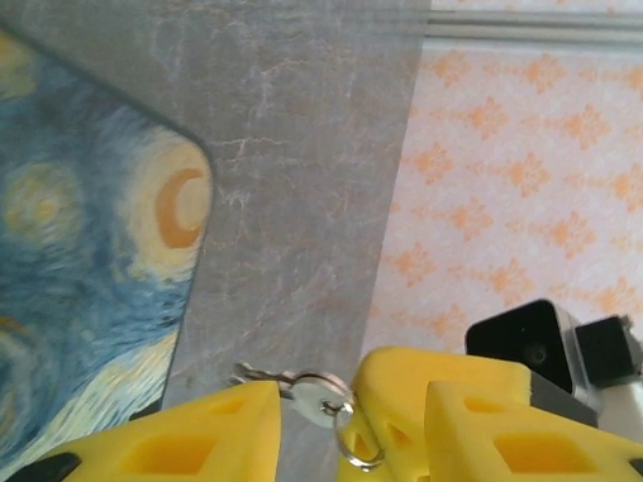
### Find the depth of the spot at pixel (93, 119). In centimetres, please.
roughly 9.1 centimetres

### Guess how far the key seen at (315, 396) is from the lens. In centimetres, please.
roughly 10.9 centimetres

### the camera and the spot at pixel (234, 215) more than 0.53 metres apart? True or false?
false

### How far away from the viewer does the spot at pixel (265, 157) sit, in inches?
roughly 12.0 inches

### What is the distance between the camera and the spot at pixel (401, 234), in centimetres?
roughly 66.6 centimetres

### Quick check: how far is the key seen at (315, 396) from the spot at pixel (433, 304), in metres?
roughly 0.550 metres

